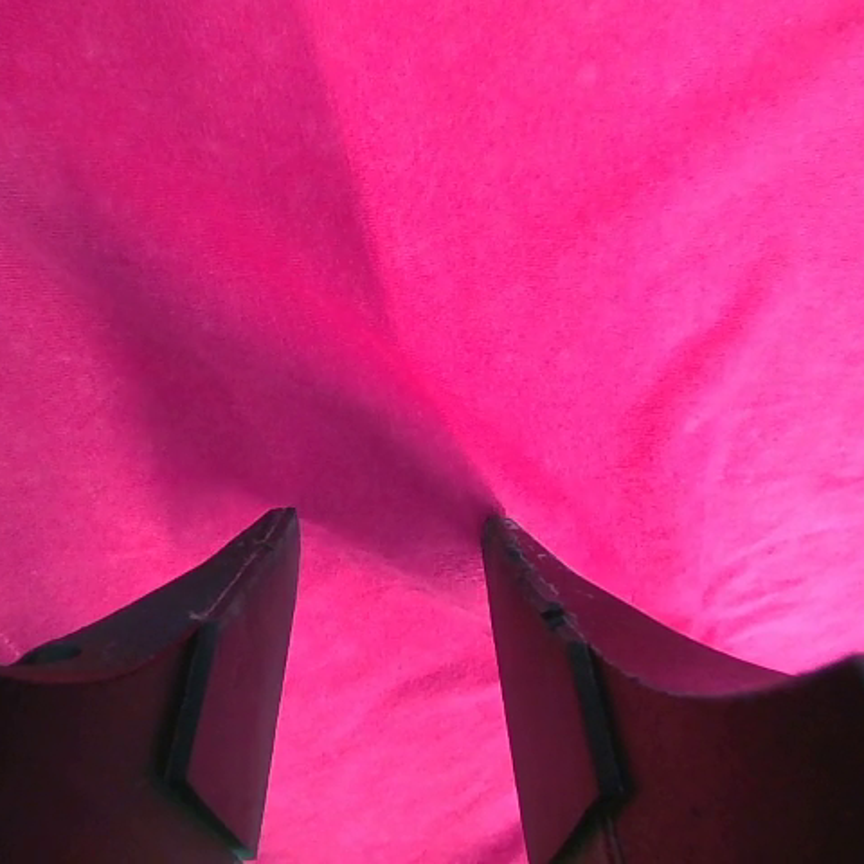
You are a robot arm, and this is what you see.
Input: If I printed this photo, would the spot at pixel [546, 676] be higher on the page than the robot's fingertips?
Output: No
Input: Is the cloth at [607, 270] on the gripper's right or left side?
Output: Right
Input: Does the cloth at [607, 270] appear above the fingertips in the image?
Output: Yes
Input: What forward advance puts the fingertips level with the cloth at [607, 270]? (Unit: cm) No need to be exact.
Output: Approx. 4 cm
